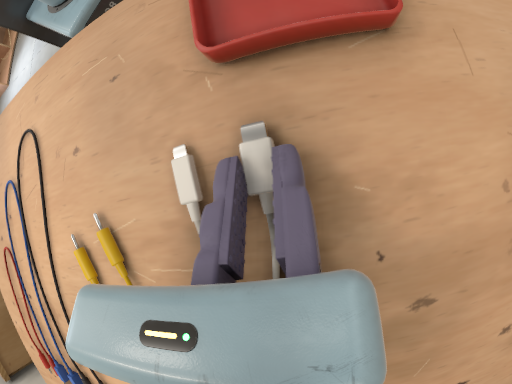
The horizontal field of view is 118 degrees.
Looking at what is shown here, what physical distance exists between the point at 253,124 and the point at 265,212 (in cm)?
4.3

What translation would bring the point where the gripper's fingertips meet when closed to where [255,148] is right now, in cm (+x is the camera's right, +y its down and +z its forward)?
(-0.9, -0.5, -0.1)

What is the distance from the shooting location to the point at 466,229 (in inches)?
4.06

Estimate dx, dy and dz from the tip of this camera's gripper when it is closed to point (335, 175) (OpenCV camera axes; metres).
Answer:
(0.031, 0.007, 0.001)

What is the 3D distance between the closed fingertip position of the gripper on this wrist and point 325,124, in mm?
32

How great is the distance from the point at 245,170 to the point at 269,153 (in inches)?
0.55

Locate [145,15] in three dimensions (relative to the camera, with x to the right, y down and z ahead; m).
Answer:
(-0.080, -0.128, 0.136)

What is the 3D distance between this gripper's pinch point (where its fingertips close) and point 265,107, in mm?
29

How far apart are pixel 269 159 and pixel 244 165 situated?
1.2 cm

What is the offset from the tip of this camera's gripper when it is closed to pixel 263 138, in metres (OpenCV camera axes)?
(-0.005, -0.010, -0.002)

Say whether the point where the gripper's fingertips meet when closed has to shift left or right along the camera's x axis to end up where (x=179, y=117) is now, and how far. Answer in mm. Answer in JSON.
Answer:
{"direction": "left", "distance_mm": 53}

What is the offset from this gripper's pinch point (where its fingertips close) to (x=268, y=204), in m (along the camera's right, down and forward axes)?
(-0.003, 0.021, 0.001)

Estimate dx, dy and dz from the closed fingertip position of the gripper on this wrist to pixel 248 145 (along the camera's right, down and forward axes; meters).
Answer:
(-0.012, -0.007, -0.001)

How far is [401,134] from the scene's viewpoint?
0.109m

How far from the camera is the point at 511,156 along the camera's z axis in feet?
0.299

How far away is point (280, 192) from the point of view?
0.093 metres

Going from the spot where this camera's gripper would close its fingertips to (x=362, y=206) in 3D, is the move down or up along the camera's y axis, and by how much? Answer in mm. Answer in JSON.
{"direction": "down", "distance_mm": 23}

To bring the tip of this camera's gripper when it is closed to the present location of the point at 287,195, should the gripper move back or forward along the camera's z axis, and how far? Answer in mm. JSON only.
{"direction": "back", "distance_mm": 28}

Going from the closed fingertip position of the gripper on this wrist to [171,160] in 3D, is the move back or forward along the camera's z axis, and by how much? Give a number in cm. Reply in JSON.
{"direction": "forward", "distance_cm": 2.1}

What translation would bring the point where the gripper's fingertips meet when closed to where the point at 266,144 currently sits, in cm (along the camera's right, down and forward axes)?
(-0.4, -0.7, -0.3)
